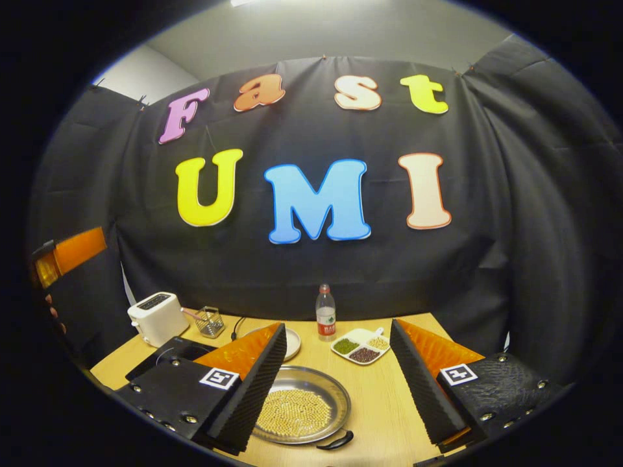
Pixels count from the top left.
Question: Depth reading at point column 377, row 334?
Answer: Approximately 588 mm

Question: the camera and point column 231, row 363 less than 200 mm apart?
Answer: Yes

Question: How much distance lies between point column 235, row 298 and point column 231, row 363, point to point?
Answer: Approximately 768 mm

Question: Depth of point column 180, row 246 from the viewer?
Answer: Approximately 750 mm

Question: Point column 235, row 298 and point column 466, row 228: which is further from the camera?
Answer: Point column 235, row 298

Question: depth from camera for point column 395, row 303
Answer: Approximately 696 mm

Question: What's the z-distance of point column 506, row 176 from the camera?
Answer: Approximately 493 mm

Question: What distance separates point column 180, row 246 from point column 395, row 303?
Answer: Approximately 903 mm

